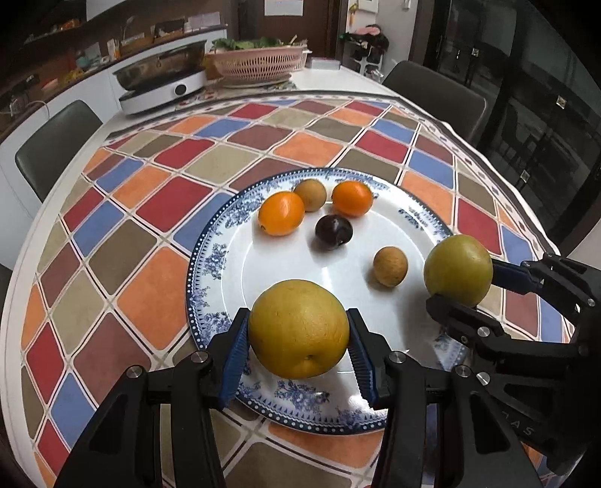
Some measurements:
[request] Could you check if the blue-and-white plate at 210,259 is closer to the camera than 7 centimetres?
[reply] No.
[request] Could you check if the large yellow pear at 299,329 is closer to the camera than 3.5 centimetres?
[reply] No.
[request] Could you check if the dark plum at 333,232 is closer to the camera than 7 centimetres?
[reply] No.
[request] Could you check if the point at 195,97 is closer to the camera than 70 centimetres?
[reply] Yes.
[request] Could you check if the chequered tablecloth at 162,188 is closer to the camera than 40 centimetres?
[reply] Yes.
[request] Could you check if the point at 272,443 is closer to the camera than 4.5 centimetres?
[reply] No.
